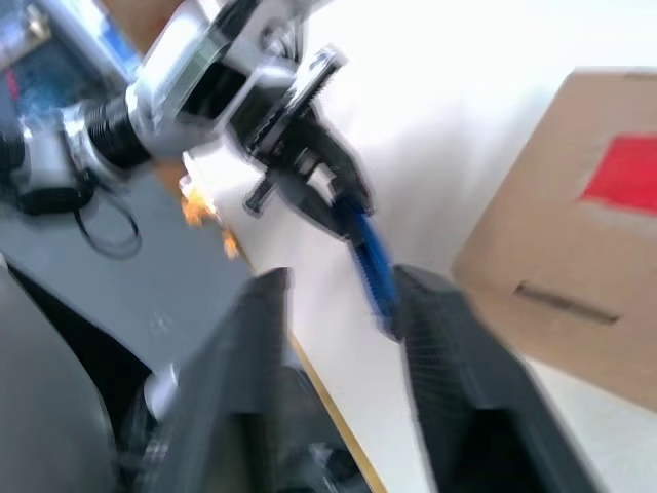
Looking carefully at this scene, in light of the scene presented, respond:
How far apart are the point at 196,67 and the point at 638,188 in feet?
0.648

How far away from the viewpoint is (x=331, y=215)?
0.730ft

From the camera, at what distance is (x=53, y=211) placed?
1.083 ft

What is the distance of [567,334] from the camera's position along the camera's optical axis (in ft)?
0.585

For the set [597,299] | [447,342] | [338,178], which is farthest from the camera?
[338,178]

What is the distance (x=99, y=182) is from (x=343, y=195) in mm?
233

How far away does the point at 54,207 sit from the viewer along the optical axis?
1.077ft

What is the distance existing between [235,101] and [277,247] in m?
0.140

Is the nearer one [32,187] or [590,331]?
[590,331]

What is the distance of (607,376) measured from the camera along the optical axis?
176 mm

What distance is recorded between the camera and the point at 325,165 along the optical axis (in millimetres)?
220

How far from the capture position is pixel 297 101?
223 millimetres

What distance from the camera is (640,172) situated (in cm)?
17.2

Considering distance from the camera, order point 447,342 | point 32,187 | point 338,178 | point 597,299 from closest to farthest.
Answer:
point 447,342 < point 597,299 < point 338,178 < point 32,187

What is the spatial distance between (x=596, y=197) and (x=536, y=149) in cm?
4.4

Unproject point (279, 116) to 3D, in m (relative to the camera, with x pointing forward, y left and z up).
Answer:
(0.223, 0.022, 0.071)

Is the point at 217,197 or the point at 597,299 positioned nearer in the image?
the point at 597,299

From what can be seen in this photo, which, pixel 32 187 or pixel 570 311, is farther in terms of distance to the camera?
pixel 32 187

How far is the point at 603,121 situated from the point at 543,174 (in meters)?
0.041

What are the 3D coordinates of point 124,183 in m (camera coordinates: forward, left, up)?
(0.352, 0.169, 0.054)

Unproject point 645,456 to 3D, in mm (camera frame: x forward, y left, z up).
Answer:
(162, -131, -85)

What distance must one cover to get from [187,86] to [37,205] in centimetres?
21.4

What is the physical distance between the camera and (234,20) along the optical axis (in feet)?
0.617
